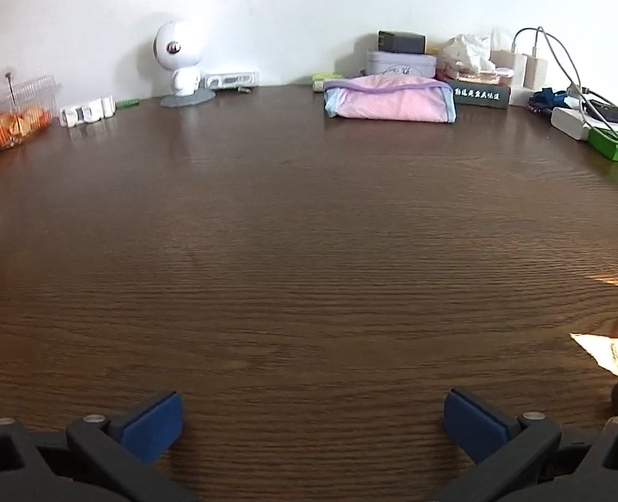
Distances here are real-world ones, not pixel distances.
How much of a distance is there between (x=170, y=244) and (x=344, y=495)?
189mm

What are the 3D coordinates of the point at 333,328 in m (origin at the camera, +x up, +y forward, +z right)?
(-0.036, 0.192, 0.012)

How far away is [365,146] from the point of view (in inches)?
15.42

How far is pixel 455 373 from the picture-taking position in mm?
167

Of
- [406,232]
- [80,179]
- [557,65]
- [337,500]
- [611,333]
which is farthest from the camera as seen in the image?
[557,65]

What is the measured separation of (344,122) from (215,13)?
32.9 cm

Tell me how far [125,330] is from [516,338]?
0.195 meters

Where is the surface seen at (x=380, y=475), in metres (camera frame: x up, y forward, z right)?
(-0.078, 0.129, 0.025)

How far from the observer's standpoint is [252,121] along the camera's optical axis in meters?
0.472

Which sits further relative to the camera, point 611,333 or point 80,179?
point 80,179

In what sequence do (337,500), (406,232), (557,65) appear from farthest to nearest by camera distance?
1. (557,65)
2. (406,232)
3. (337,500)

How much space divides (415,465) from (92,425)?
0.109m

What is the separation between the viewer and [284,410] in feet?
0.508

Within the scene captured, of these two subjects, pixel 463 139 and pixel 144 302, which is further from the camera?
pixel 463 139

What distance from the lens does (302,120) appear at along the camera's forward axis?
0.468 meters

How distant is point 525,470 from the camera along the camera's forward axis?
0.215 feet

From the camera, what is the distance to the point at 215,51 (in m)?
0.613

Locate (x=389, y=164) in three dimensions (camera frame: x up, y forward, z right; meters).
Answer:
(0.077, 0.354, 0.070)

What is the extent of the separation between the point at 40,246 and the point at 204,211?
0.131 m

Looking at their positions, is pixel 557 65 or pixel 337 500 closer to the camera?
pixel 337 500

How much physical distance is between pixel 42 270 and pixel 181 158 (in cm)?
18.4

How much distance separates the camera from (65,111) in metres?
0.548

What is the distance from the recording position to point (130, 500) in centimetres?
6.1
